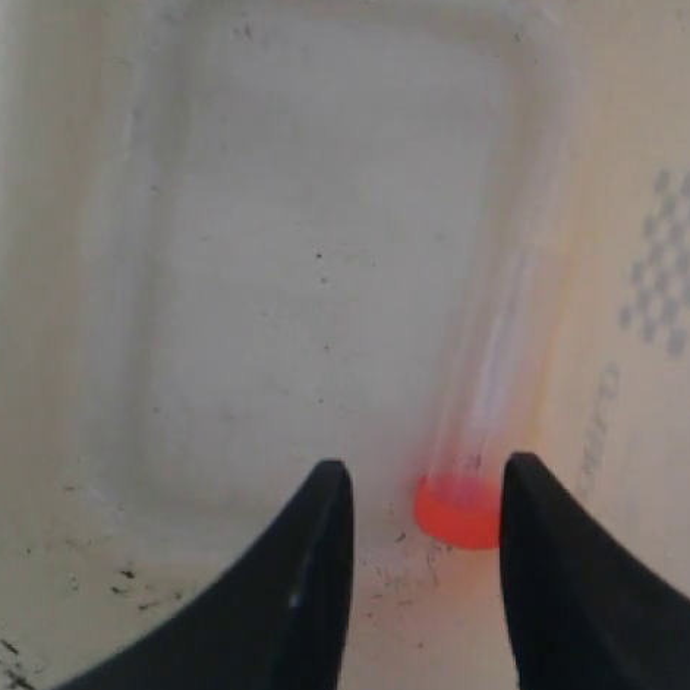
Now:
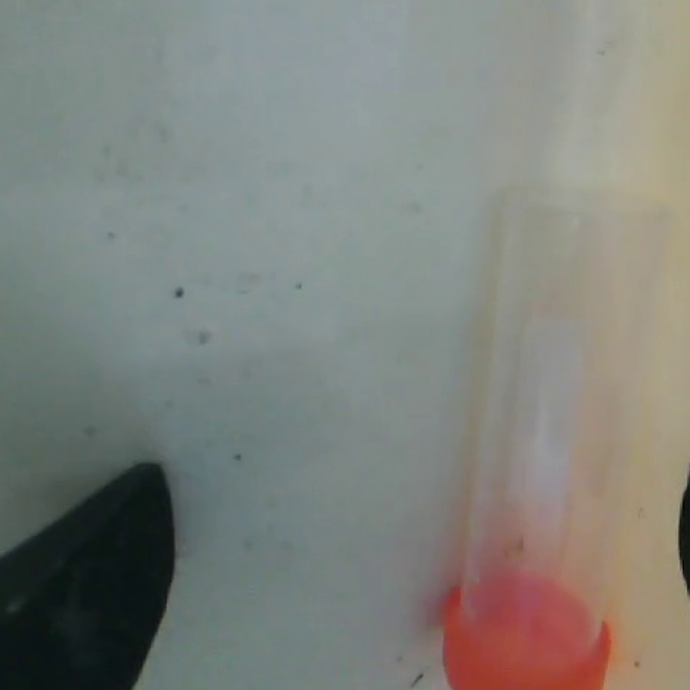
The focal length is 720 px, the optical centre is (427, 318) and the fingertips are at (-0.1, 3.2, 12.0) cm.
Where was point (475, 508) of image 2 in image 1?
[440, 433]
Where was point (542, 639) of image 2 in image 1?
[469, 505]
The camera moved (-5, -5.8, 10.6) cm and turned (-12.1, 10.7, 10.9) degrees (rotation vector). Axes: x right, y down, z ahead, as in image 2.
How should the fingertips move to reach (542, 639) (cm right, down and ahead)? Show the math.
Same point in image 1: (469, 505)
Lens distortion: small
Without the rotation = (469, 505) rotated by (12.1, -10.7, -10.9) degrees = (355, 351)
Shift in y = 351 - 639 = -288 px
Pixels from centre = 351 - 318 = 33 px
Depth = (focal length * move down - pixels from centre * move ahead) / shift = (720 * (-5.8) - 33 * 10.6) / (-288) = (-4176 - 349.8) / (-288) = -4525.8 / (-288) = 15.7 cm
Right of the camera = (x - centre x) * depth / focal length = (542 - 427) * 15.7 / 720 = 2.5 cm
Down from the camera = (y - centre y) * depth / focal length = (639 - 318) * 15.7 / 720 = 7.0 cm
From the fingertips = (right, down, depth) - fingertips = (2.5, 7.0, 15.7) - (-0.1, 3.2, 12.0) = (2.6, 3.8, 3.7) cm
Is that point where the fingertips would close? no
